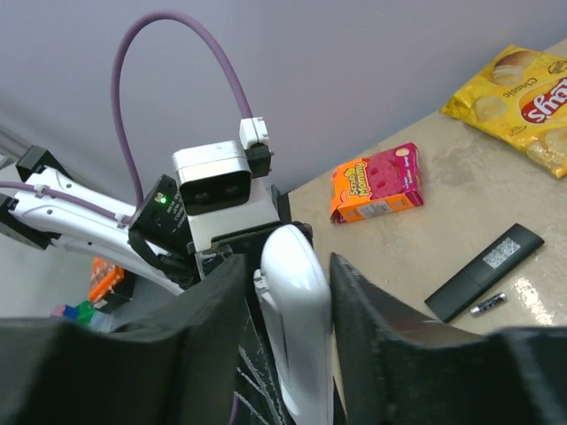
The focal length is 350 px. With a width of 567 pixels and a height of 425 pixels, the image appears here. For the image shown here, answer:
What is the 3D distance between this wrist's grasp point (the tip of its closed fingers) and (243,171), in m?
0.068

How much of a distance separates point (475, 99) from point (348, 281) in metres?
0.550

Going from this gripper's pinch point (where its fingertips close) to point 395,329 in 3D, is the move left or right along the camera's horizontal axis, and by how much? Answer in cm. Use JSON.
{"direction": "right", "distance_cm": 2.2}

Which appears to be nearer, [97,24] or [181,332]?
[181,332]

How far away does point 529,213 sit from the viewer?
437 mm

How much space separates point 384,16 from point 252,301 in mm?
525

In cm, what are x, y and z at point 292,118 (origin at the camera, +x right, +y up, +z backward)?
(0.4, 18.8, -65.6)

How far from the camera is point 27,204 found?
36.3 cm

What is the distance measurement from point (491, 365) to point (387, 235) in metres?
0.526

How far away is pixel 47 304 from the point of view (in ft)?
7.271

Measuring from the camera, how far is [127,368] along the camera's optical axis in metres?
0.045

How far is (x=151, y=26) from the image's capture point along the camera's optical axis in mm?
525

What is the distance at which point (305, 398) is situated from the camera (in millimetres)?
156

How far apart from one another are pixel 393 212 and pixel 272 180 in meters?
0.295

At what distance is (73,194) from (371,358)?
0.401 metres

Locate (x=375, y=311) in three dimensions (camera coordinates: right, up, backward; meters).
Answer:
(0.020, -0.022, -0.083)

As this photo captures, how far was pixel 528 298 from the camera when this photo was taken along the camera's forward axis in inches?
15.27

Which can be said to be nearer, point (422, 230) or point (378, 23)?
point (422, 230)

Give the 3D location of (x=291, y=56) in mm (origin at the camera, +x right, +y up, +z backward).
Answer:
(1, 268, -575)

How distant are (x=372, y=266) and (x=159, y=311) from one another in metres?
0.474

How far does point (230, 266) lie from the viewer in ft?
0.402

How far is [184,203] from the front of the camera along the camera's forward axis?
205 millimetres

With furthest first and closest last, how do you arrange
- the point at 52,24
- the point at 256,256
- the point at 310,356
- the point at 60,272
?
the point at 60,272, the point at 52,24, the point at 256,256, the point at 310,356

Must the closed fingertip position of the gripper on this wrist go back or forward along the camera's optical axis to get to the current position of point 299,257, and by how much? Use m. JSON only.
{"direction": "back", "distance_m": 0.023}

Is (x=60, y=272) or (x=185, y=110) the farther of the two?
(x=60, y=272)

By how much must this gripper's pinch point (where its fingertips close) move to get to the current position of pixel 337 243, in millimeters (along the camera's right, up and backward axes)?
(82, -25, -445)

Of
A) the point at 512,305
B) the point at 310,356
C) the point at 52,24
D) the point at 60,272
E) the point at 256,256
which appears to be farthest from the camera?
the point at 60,272
